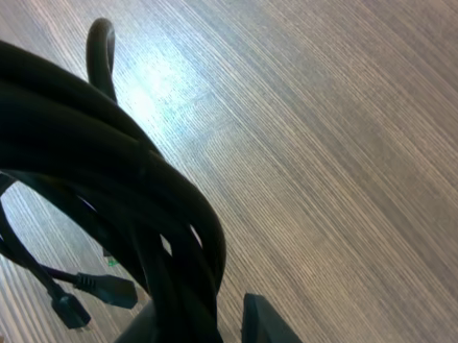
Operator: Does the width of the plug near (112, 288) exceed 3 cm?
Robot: no
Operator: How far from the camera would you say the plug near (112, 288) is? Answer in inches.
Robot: 9.7 in
